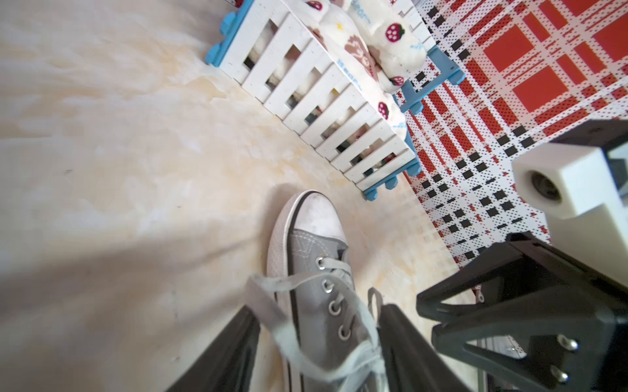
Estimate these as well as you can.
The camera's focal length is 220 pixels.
- gripper lateral delta to the sneaker: 0.9 cm left
- forward gap from the jaw tips along the approach axis to the sneaker: 4.0 cm
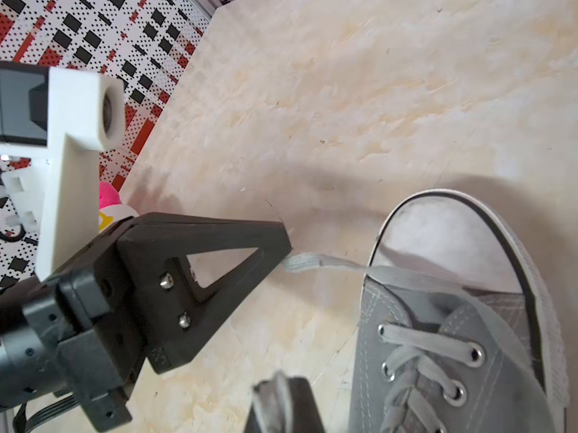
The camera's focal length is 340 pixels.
- gripper lateral delta to the grey sneaker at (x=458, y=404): 7.1 cm right
- forward gap from the jaw tips along the approach axis to the grey sneaker: 2.8 cm
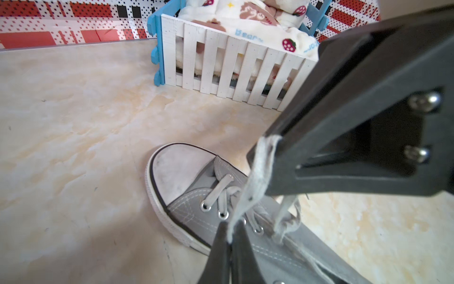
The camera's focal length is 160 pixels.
- gripper lateral delta to the sneaker: 3.2 cm left
- forward gap from the jaw tips along the approach axis to the sneaker: 5.2 cm
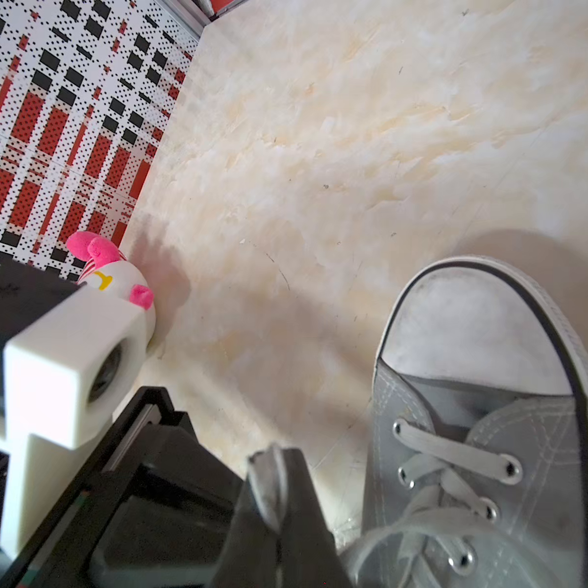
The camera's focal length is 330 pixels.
- gripper lateral delta to the grey sneaker: 7.7 cm right
- forward gap from the jaw tips along the approach axis to the grey sneaker: 1.0 cm
